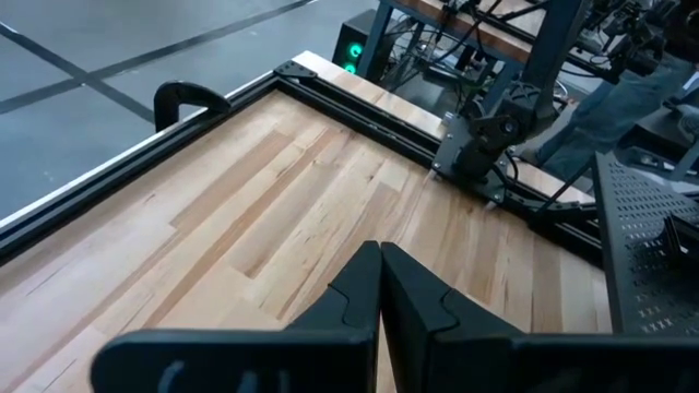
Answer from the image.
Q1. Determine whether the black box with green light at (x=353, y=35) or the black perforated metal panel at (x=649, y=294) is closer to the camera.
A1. black perforated metal panel

